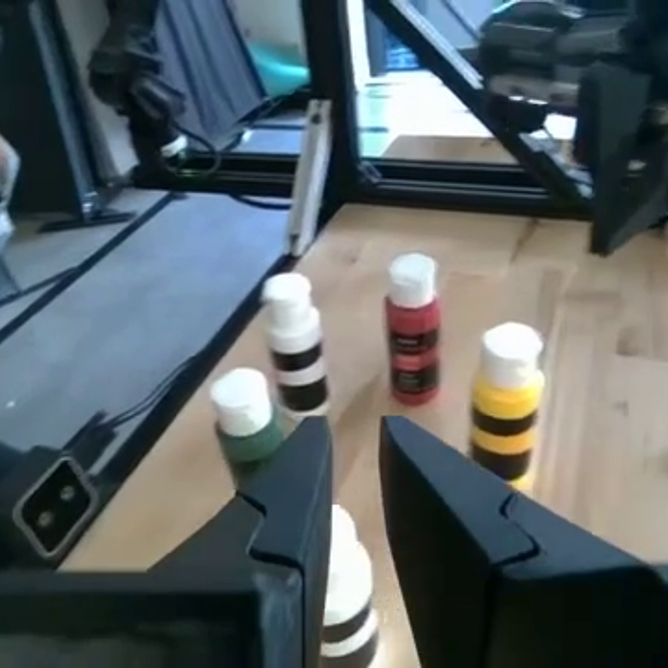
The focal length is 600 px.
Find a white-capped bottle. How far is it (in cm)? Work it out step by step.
Position in the image: (292, 314)
Edge pixels: (269, 347), (321, 342)
Size in the image = sqrt((321 - 269)**2 + (347 - 342)**2) = 52 px
Actual size ~ 3.1 cm
Depth = focal length * actual size / size in the image = 600 * 3.1 / 52 = 35.8 cm
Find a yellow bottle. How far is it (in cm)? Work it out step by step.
Position in the image: (507, 386)
Edge pixels: (472, 400), (537, 408)
Size in the image = sqrt((537 - 472)**2 + (408 - 400)**2) = 65 px
Actual size ~ 3.1 cm
Depth = focal length * actual size / size in the image = 600 * 3.1 / 65 = 28.6 cm
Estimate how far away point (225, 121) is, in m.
2.842
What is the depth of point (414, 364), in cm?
37.4
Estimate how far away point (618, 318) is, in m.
0.435
